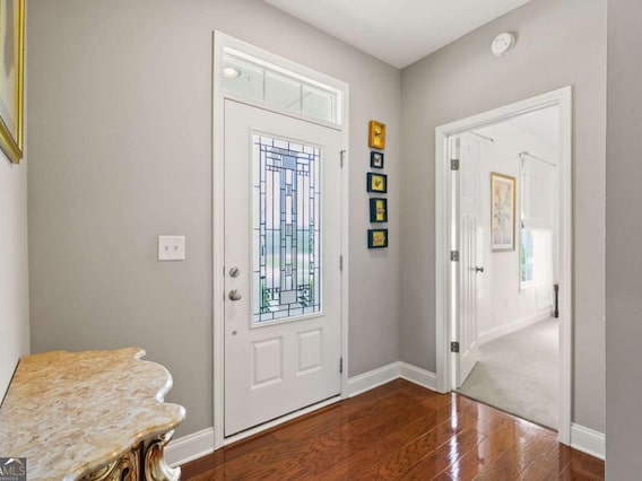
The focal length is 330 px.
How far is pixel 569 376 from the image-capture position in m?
2.03

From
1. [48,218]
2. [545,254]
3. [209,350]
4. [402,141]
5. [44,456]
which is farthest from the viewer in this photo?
[545,254]

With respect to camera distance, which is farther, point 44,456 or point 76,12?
point 76,12

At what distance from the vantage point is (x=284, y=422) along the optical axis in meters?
2.24

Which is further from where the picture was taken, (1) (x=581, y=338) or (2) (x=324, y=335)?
(2) (x=324, y=335)

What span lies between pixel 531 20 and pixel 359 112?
4.09 ft

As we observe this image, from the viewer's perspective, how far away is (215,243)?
1.97 m

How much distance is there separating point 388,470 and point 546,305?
466cm

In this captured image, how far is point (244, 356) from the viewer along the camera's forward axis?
2099 mm

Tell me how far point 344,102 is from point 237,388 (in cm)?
220

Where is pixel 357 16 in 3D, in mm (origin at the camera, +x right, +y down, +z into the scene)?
(258, -1574, 2337)

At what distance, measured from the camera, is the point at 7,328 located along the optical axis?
3.36 feet

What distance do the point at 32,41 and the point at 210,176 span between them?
3.11 ft

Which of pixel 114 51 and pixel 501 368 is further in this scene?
pixel 501 368

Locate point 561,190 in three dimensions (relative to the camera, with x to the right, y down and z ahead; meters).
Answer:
(1.50, -0.31, 2.10)

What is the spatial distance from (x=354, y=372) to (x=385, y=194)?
1517mm

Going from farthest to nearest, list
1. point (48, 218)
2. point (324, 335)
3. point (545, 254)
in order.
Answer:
point (545, 254) > point (324, 335) > point (48, 218)

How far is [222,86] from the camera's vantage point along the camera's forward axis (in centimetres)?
199

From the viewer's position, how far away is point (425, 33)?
2.54m

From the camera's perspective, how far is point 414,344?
2938 mm

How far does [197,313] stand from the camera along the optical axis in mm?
1918

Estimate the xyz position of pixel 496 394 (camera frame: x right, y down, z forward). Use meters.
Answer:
(1.40, 1.23, 2.67)

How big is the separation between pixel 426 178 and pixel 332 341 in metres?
1.55
